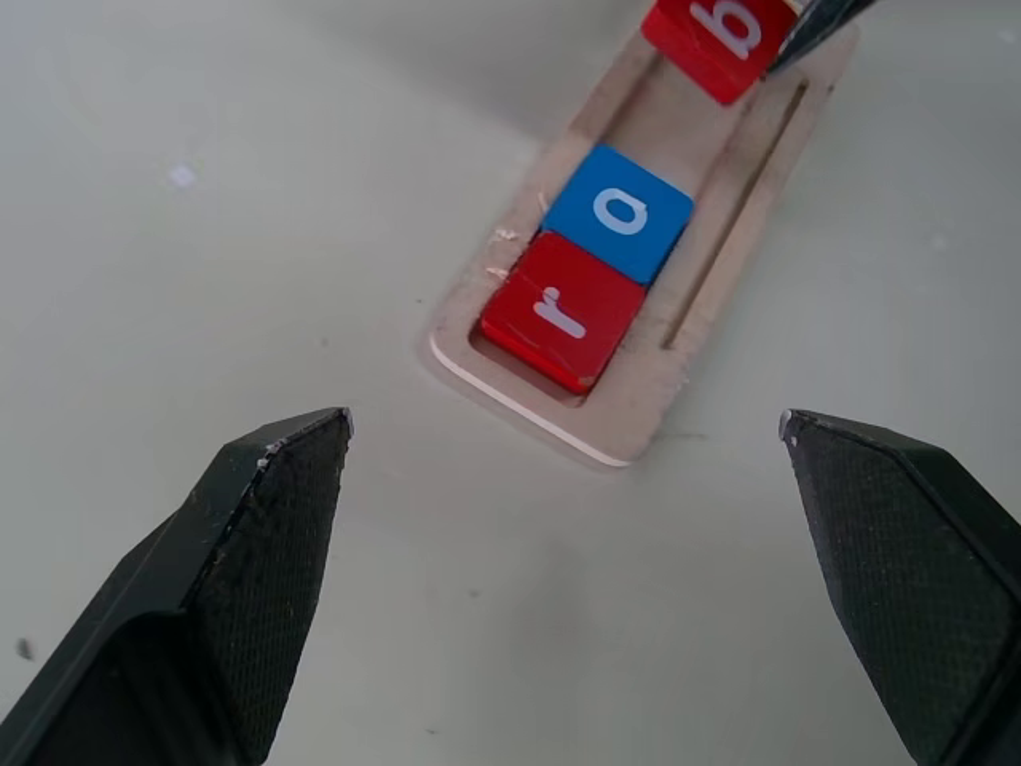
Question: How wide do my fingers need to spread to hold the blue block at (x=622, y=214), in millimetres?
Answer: Close to 31 millimetres.

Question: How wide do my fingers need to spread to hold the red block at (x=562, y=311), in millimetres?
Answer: Close to 31 millimetres.

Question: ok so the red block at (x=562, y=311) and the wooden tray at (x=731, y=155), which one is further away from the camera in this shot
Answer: The wooden tray is the farther one.

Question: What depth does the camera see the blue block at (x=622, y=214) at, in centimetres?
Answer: 16.1 centimetres or so.

